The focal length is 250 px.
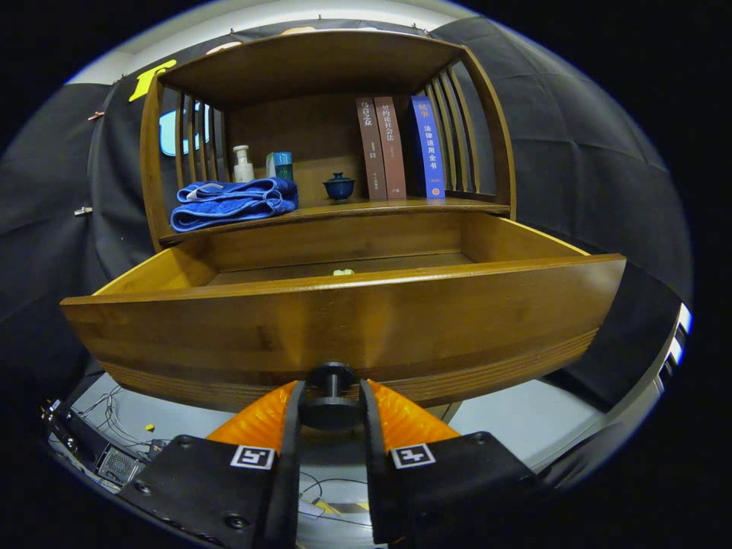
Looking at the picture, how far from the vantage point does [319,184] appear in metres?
0.59

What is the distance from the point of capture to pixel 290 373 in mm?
142

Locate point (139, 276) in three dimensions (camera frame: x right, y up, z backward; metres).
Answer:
(-0.279, 0.001, -0.215)

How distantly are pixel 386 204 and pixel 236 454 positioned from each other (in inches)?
13.48

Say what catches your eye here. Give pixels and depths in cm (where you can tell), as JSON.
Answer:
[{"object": "wooden cabinet", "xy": [329, 114], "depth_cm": 51.9}, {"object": "folded blue towel", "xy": [233, 202], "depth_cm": 29.3}, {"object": "countertop", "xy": [374, 207], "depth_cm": 30.8}, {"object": "small dark blue lidded cup", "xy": [338, 186], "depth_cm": 49.2}, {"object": "dark round drawer knob", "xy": [330, 393]}, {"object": "white pump bottle", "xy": [242, 164], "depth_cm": 44.3}]

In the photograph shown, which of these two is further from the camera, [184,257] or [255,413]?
[184,257]

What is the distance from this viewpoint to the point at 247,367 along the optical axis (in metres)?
0.14

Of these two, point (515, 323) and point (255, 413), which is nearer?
point (255, 413)

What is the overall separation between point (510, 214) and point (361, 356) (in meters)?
0.32

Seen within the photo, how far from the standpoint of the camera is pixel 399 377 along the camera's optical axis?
15.4cm

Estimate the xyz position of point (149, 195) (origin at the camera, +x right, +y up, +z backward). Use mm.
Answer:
(-309, 141, -244)

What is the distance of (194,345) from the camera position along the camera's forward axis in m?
0.13

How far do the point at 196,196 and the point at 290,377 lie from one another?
0.32 metres

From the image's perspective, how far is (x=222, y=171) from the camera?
504 millimetres

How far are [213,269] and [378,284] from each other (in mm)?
401

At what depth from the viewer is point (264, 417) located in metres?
0.09

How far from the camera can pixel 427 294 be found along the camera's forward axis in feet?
0.43

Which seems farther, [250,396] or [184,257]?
[184,257]
